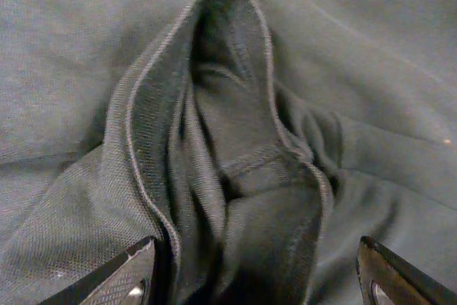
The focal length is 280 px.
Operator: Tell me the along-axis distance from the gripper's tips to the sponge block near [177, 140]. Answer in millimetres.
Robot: I can't see the sponge block here.
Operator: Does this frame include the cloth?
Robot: yes
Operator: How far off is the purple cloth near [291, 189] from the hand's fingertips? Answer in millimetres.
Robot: I can't answer that: there isn't a purple cloth in the photo.
